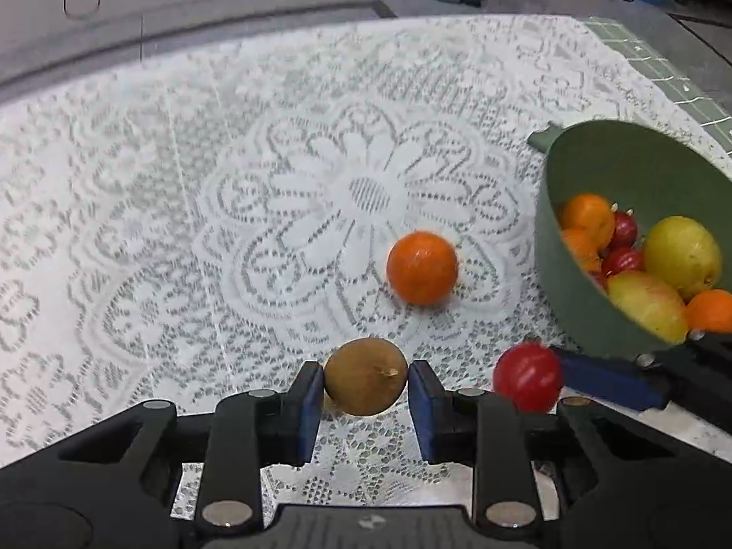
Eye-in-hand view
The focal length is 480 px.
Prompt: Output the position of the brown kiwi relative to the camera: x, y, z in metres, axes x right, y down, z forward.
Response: (-0.001, 0.036, 0.144)

